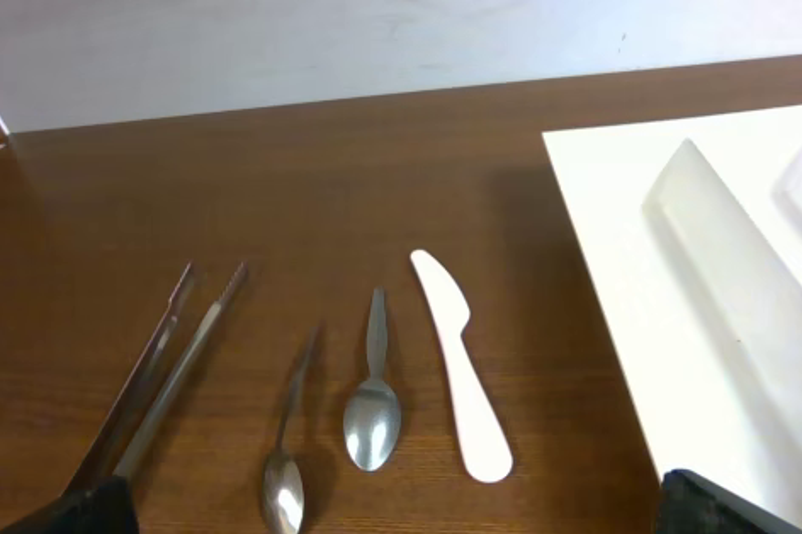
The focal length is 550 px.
Only counting the approach direction, the white plastic knife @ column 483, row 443 is forward of the fingertip plane by 139 mm.
The left/right gap between the gripper fingers and the white plastic knife measures 41 mm to the right.
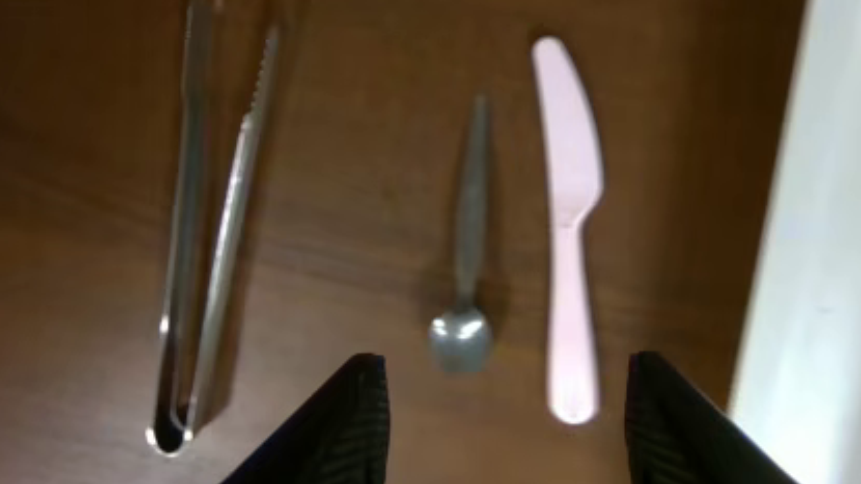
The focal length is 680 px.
Only counting the approach direction, the spoon is forward of the fingertip plane by 169 mm.
The left/right gap between the gripper fingers and the spoon measures 23 mm to the left.
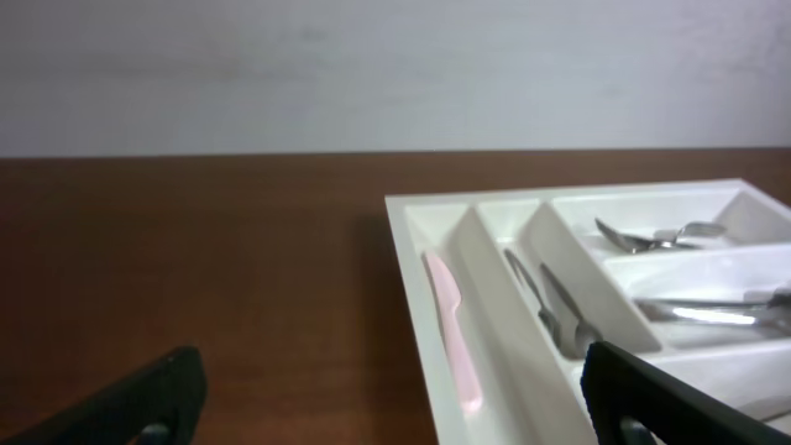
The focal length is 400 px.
Only counting the approach direction, the spoon @ column 586, row 334 is forward of the fingertip plane by 196 mm.
The left/right gap between the gripper fingers and the spoon @ column 586, row 334 measures 163 mm to the right.
